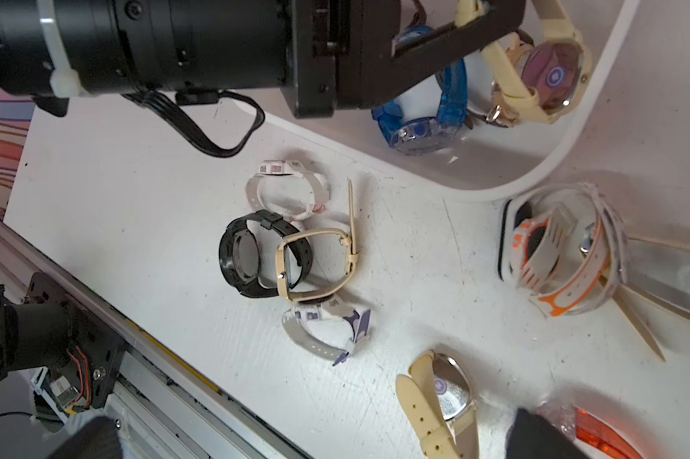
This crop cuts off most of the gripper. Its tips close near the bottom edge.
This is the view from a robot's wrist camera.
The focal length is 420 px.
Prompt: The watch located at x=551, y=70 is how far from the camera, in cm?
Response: 20 cm

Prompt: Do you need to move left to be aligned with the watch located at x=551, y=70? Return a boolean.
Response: False

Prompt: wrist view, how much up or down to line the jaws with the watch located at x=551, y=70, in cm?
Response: Up 5 cm

